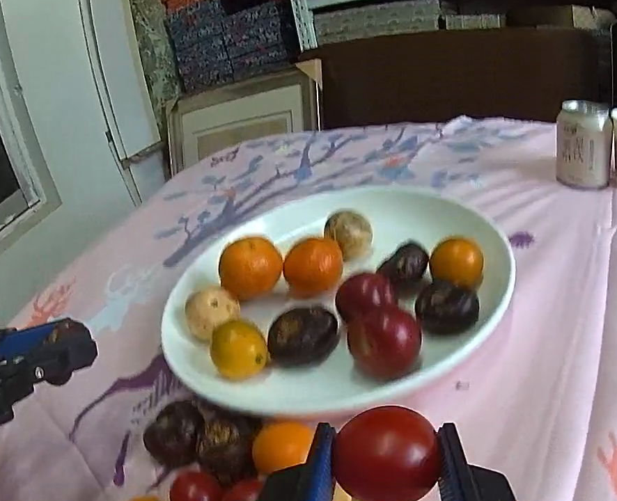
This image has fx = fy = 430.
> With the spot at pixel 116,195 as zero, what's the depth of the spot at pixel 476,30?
Approx. -46.6 centimetres.
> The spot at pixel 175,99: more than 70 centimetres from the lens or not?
Yes.
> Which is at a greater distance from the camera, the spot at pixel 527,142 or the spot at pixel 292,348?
The spot at pixel 527,142.
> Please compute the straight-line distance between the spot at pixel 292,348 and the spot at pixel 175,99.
Approx. 159.8 centimetres.
